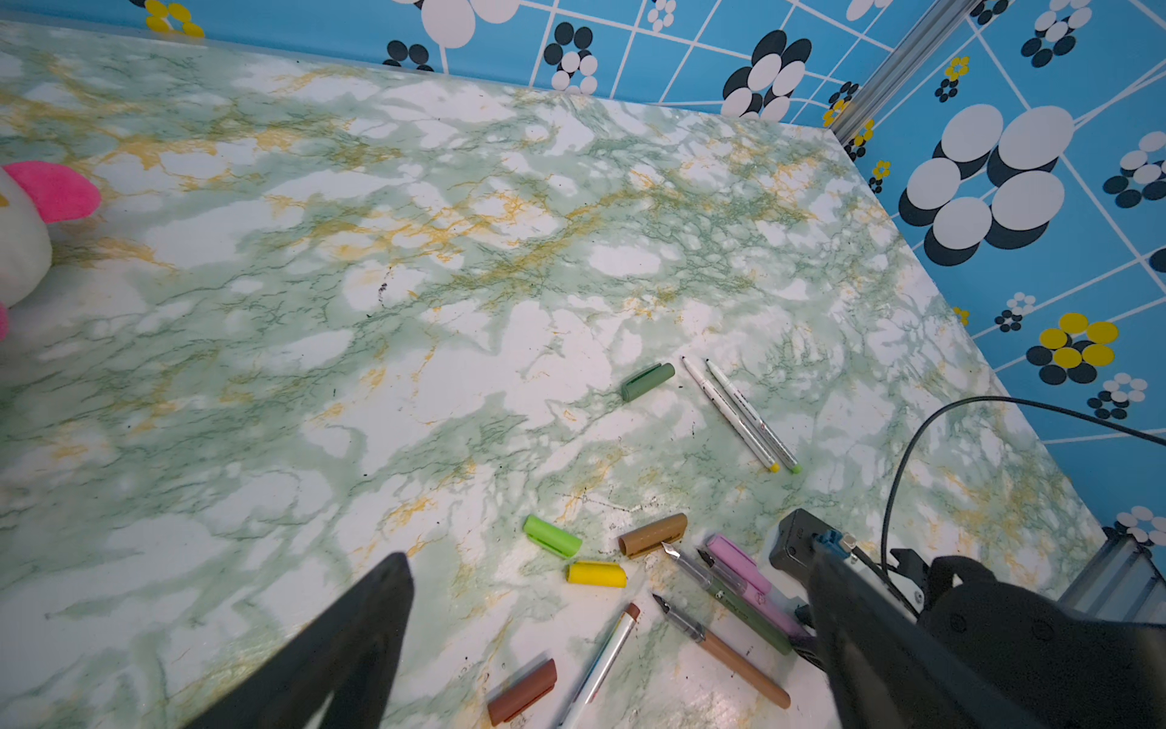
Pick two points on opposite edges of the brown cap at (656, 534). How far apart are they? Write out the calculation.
True span ≈ 5.7 cm
Edges: (620, 550), (687, 522)
Span in the image = √((687 - 620)² + (550 - 522)²) = 73 px
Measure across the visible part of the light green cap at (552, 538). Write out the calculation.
True span ≈ 4.1 cm
Edges: (524, 524), (577, 551)
Span in the image = √((577 - 524)² + (551 - 524)²) = 59 px
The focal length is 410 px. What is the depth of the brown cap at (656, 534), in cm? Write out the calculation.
Depth = focal length · true span / span in the image = 410 · 5.7 / 73 = 32.0 cm
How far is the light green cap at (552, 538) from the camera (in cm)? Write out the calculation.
Depth = focal length · true span / span in the image = 410 · 4.1 / 59 = 28.5 cm
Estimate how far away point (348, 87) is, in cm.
40.0
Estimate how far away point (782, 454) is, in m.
0.388
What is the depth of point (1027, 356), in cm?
61.5
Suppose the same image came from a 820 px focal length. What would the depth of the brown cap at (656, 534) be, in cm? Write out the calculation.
Depth = focal length · true span / span in the image = 820 · 5.7 / 73 = 64.0 cm
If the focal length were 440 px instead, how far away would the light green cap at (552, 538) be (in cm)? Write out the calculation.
Depth = focal length · true span / span in the image = 440 · 4.1 / 59 = 30.6 cm
